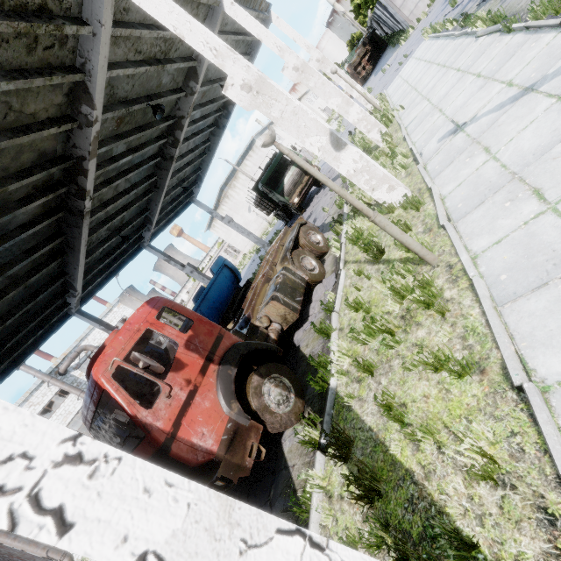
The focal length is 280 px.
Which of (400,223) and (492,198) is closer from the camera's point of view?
(492,198)

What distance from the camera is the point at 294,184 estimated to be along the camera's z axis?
58.7 ft

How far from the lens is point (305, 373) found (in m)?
6.41

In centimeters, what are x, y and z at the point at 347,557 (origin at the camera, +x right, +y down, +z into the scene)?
(32, 134, 135)

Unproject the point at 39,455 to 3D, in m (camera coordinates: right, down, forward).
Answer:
(-0.88, 0.64, 1.02)

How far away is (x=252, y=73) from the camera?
587 cm

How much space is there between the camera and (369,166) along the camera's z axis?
651 cm

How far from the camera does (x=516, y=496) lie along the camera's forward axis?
2.20 meters

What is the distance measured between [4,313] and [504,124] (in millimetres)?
14869

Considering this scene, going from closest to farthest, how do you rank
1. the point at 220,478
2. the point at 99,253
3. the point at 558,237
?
the point at 558,237 → the point at 220,478 → the point at 99,253

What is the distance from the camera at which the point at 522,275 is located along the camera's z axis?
3.16 meters

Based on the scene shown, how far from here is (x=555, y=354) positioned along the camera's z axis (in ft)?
8.16

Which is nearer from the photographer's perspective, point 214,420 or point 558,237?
point 558,237

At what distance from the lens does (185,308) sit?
17.9 feet

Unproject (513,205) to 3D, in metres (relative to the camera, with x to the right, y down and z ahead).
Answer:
(3.17, -1.02, 3.83)

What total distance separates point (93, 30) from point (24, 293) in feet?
29.1

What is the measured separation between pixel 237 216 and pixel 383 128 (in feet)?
109

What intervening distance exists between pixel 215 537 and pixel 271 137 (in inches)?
161

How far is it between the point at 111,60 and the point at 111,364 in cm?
812

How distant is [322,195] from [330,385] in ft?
47.6

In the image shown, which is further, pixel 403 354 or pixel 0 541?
pixel 0 541

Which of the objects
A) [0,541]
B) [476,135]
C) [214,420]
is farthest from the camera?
[0,541]

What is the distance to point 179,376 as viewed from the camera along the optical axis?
182 inches
